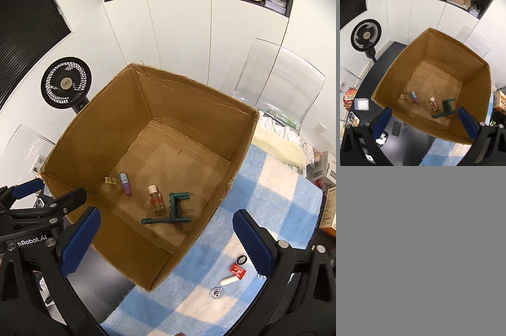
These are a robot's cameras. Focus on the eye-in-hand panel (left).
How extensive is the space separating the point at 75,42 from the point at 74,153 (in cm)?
112.8

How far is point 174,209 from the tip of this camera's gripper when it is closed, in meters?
0.19

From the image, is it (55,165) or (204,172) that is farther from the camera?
(204,172)

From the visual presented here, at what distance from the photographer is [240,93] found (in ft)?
3.32

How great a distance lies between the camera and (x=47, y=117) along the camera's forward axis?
36.37 inches

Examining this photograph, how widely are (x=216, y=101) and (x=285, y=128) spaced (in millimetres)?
745

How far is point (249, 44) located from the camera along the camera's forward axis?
24.78 inches

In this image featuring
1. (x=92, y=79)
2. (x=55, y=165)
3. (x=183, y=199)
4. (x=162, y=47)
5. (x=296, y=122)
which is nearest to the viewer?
(x=55, y=165)

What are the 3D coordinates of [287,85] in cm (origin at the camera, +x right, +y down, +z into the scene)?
(76.5, -51.9, 69.1)

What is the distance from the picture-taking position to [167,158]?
1.376 ft

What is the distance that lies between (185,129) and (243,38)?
2.545ft

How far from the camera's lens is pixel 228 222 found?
0.36 meters

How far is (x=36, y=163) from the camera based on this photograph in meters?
0.92

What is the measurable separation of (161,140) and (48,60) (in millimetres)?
1062

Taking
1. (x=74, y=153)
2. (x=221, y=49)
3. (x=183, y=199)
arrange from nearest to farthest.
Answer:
(x=74, y=153) < (x=183, y=199) < (x=221, y=49)

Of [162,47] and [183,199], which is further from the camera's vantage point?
[162,47]

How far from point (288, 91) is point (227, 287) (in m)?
1.10

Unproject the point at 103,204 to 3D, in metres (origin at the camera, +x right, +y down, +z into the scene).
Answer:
(-0.172, 0.098, 0.396)

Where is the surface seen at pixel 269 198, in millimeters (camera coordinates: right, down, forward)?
(271, 82, 360)

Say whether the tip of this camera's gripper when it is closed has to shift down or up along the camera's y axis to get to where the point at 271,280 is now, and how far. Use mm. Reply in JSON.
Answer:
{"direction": "down", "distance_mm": 16}

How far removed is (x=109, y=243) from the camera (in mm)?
212

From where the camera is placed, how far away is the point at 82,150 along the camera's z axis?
0.30 m

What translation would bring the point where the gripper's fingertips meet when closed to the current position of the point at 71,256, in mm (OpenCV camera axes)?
(-52, 16, -65)

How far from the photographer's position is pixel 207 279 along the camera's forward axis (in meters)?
0.32

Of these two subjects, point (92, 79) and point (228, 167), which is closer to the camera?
point (228, 167)

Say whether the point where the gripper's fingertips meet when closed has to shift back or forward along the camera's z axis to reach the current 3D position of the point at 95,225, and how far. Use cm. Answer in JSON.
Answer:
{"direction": "back", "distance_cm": 2.9}

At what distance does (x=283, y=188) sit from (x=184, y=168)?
0.29 metres
